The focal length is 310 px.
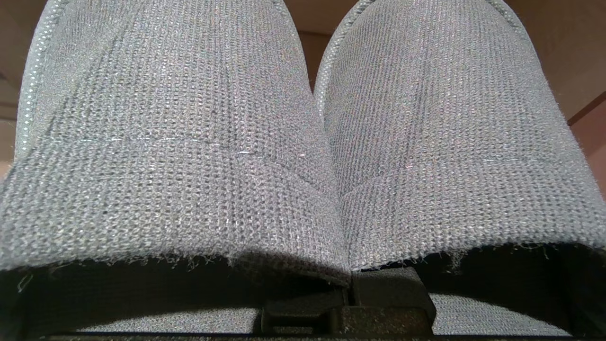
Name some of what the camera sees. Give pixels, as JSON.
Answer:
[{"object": "slippers", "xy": [303, 141]}]

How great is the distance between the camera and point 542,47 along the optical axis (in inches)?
27.45

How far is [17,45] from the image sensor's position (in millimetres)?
653

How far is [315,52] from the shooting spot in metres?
1.014
